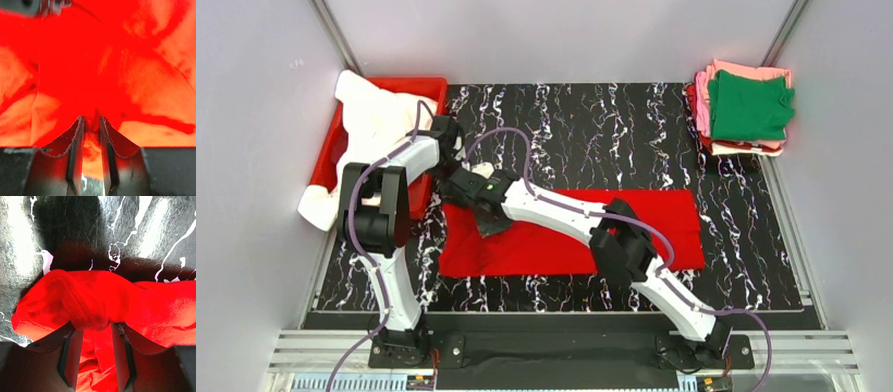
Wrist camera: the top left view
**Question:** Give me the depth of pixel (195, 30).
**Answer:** roughly 13 cm

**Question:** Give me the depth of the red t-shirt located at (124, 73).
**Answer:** roughly 15 cm

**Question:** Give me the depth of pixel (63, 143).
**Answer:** roughly 9 cm

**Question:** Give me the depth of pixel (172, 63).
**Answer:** roughly 14 cm

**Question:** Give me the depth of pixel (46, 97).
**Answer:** roughly 16 cm

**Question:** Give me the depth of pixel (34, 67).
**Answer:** roughly 15 cm

